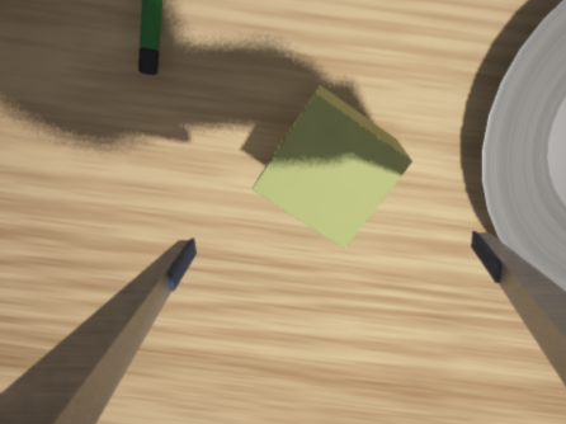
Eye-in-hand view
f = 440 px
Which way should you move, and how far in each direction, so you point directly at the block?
right 0.1cm; up 0.8cm
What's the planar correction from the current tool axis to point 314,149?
left 0.7cm; up 1.6cm
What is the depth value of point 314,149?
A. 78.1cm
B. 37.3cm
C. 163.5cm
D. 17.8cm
D
